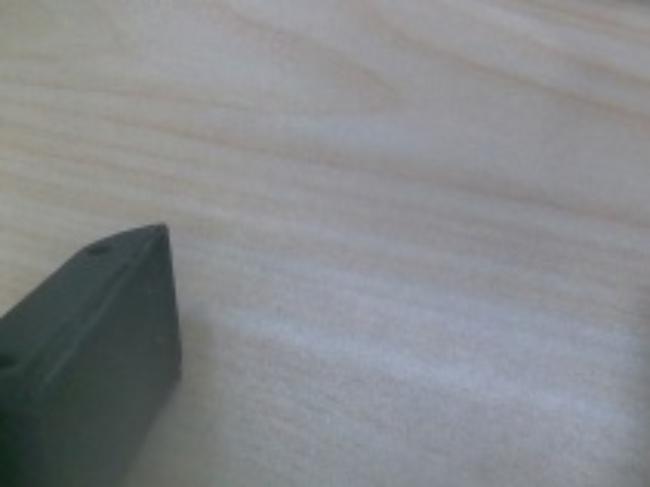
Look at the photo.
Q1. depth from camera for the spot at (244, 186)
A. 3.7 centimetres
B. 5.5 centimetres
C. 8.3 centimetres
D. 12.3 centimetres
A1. D

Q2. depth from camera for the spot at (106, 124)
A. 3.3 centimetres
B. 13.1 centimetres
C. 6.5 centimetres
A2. B

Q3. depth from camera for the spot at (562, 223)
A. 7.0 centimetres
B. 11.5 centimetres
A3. B

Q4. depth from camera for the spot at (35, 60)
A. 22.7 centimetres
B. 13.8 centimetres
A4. B

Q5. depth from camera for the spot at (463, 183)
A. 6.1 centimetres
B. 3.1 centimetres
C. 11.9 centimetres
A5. C

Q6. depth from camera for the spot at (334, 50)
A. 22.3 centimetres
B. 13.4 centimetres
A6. B

